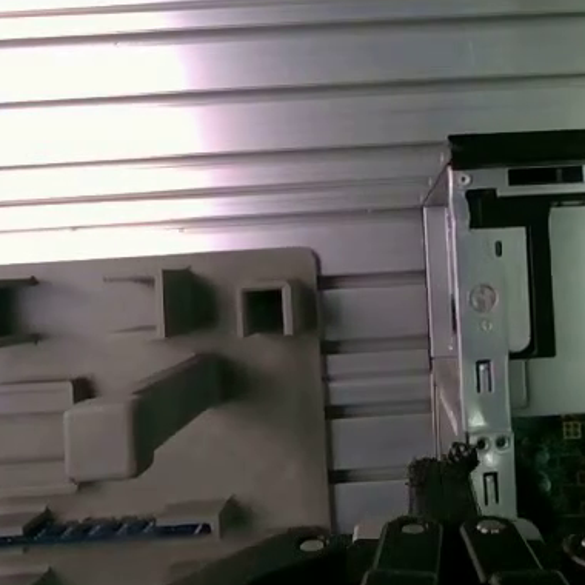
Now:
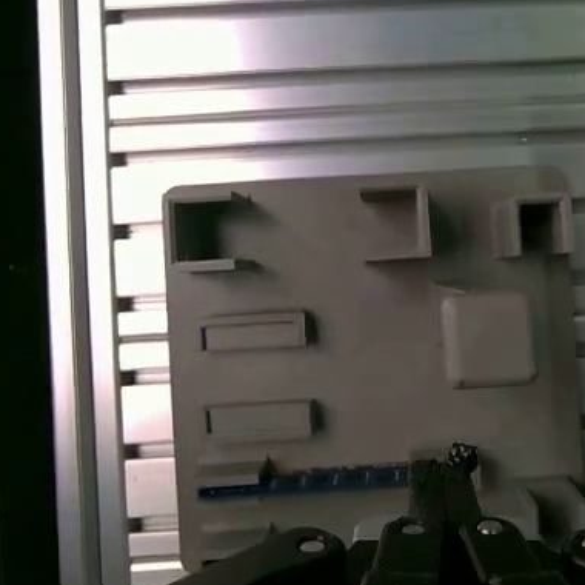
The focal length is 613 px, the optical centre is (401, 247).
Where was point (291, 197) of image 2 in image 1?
[71, 276]
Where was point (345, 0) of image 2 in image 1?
[126, 98]
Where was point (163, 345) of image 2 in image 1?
out of view
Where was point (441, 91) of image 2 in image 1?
[209, 179]
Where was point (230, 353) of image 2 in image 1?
[8, 417]
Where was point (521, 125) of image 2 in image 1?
[281, 209]
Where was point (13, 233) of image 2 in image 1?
out of view
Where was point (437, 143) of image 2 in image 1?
[206, 226]
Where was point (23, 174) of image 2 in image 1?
out of view
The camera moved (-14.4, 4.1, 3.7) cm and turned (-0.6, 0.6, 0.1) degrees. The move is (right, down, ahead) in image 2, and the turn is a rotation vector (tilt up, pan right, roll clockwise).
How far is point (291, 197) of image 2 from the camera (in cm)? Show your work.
Match in image 1: (71, 276)
Lens distortion: small
With the camera's turn undone = (71, 276) rotated by (0.6, -0.6, -0.1) degrees = (63, 270)
Disparity in x = 63 - 291 = -228 px
Pixels from centre = 63 - 401 = -338 px
Depth = (focal length × move right - pixels from centre × move ahead) / disparity = (613 × (-14.4) - (-338) × 3.7) / (-228) = (-8827.2 - (-1250.6)) / (-228) = -7576.6 / (-228) = 33.2 cm
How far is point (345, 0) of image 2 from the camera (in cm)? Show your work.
Match in image 1: (126, 98)
Lens distortion: small
With the camera's turn undone = (126, 98) rotated by (0.6, -0.6, -0.1) degrees = (117, 91)
Disparity in x = 117 - 345 = -228 px
Pixels from centre = 117 - 401 = -284 px
Depth = (focal length × move right - pixels from centre × move ahead) / disparity = (613 × (-14.4) - (-284) × 3.7) / (-228) = (-8827.2 - (-1050.8)) / (-228) = -7776.4 / (-228) = 34.1 cm
